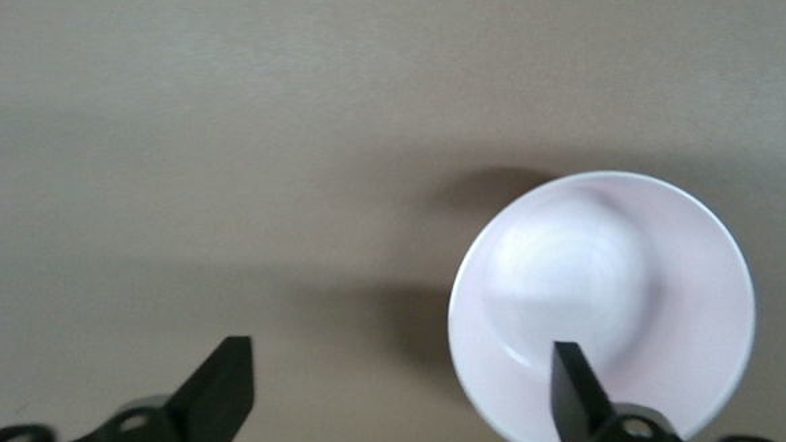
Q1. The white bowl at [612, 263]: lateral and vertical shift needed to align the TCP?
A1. right: 92 mm, up: 15 mm

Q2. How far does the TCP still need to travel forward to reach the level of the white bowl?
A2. 79 mm

